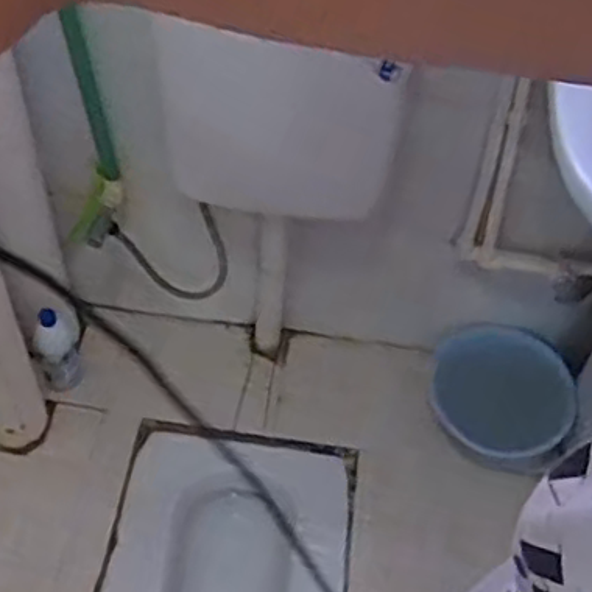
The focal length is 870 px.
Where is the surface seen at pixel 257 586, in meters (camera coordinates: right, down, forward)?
(-0.070, 0.522, 1.567)

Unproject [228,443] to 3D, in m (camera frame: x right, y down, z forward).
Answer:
(-0.124, 0.269, 1.582)

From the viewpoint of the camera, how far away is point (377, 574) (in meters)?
1.440

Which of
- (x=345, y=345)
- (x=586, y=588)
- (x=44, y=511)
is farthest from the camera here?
(x=345, y=345)

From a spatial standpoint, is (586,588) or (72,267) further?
(72,267)

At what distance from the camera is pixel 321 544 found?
4.838ft

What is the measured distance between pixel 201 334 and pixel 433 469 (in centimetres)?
49.5

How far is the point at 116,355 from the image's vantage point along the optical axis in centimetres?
159.7

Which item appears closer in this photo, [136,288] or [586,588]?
[586,588]

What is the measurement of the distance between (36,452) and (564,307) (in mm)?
941

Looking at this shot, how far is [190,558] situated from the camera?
1552 mm

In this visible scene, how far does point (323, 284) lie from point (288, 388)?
22.4 centimetres

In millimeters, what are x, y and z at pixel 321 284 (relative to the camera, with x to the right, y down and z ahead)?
(44, -20, 1528)

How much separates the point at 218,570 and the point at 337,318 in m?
0.501

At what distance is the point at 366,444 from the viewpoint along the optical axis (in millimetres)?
1561

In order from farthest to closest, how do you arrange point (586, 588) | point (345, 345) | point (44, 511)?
point (345, 345) → point (44, 511) → point (586, 588)

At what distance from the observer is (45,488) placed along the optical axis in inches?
58.84

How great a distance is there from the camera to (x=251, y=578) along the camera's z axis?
1.568 meters

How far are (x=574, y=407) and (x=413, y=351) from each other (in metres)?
0.291

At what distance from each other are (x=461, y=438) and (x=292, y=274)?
410 millimetres

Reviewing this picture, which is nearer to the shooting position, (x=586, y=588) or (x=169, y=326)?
(x=586, y=588)

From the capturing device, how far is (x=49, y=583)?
142.0 cm

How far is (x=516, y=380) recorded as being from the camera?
1537mm
